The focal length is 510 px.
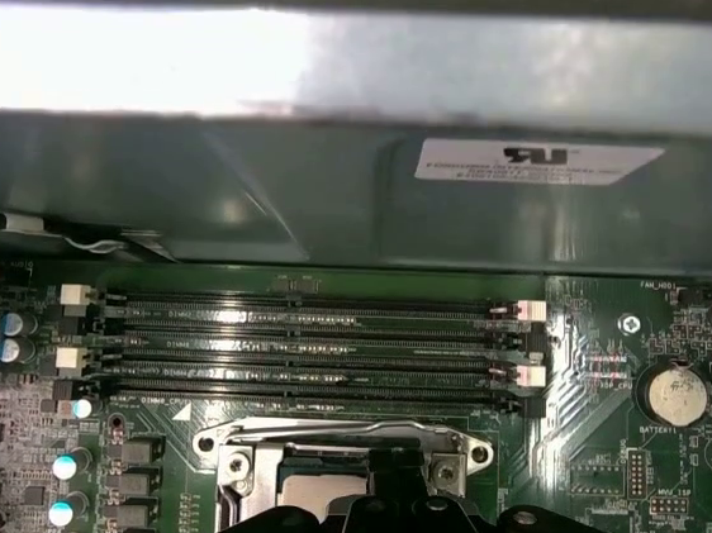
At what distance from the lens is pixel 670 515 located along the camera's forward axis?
6.57 inches

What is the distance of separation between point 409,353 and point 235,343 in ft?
0.20

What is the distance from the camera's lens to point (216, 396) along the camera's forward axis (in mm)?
172

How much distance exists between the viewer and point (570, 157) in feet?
0.22

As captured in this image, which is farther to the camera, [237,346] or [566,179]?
[237,346]

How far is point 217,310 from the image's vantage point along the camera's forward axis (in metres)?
0.18

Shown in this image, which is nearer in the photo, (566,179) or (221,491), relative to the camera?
(566,179)

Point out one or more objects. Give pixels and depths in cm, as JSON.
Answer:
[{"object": "cover", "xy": [341, 445], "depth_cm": 16.8}, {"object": "chip", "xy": [322, 488], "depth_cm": 16.2}]

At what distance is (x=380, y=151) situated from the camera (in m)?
0.07

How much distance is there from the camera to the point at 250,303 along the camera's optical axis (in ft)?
0.58

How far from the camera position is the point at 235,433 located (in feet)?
0.55

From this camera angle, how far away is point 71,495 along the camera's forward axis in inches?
6.58

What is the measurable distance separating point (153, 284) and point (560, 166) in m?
0.15

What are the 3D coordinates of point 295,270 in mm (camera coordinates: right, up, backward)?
(-21, -1, -174)

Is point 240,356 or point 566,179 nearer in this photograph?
point 566,179

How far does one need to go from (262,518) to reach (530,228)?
0.09 meters

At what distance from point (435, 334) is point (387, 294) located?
2.2cm

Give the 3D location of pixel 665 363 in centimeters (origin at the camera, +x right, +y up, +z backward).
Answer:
(10.6, -3.3, -16.8)
